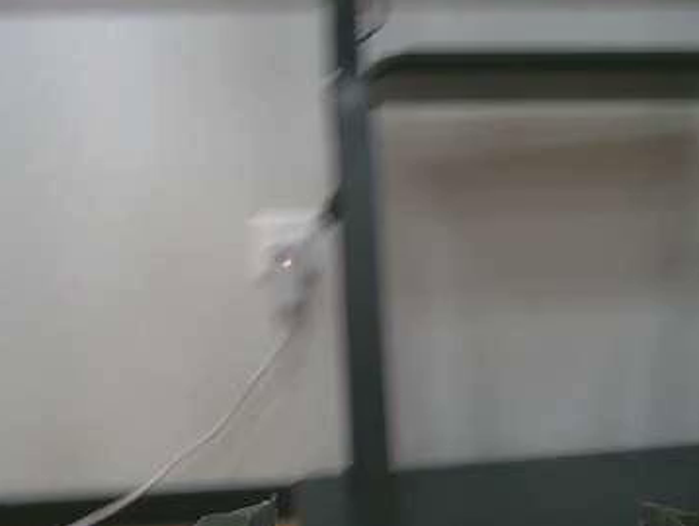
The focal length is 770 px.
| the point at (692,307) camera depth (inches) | 42.1 |
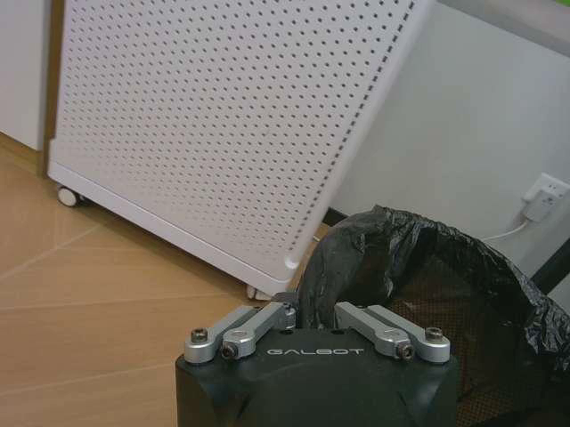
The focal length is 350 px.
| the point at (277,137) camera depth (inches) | 22.1 |
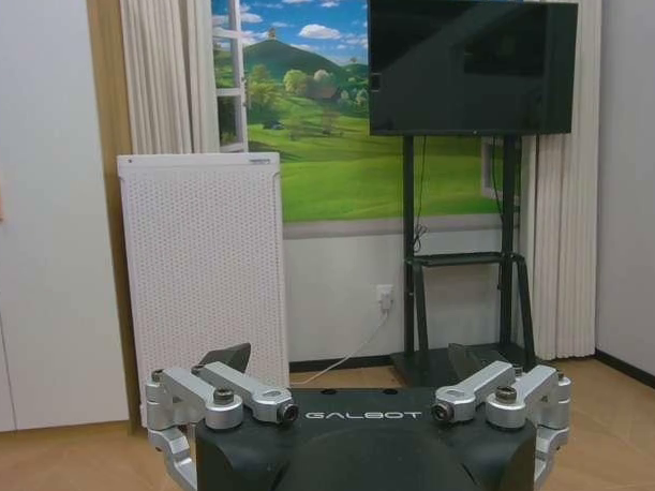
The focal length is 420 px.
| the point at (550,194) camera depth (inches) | 81.7 |
